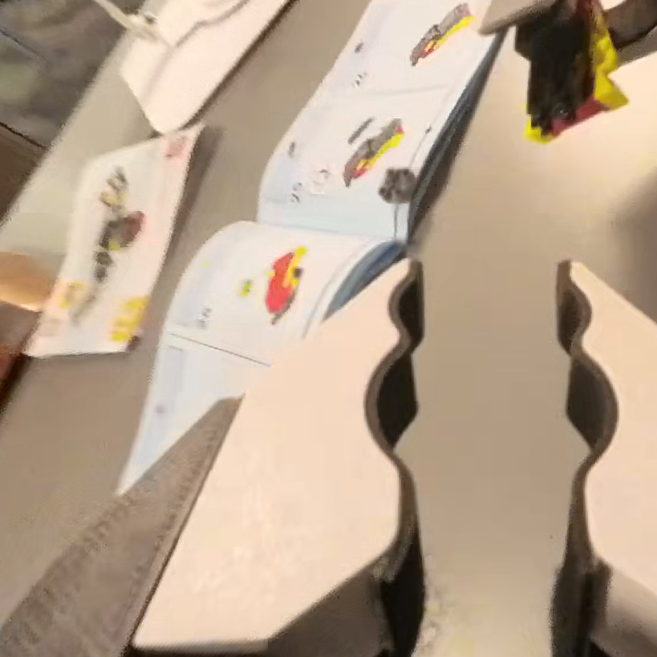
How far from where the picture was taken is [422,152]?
25.0cm

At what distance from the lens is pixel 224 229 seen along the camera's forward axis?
35.2 cm

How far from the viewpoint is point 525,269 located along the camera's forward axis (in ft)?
0.67

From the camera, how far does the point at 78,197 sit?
0.51 meters

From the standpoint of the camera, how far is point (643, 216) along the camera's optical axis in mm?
179

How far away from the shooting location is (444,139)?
0.836 feet

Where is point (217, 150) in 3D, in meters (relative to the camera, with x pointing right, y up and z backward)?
(-0.054, 0.100, -0.392)

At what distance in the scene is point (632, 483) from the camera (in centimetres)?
7.3

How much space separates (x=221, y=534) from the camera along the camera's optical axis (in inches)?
3.13

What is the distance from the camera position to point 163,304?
0.36m
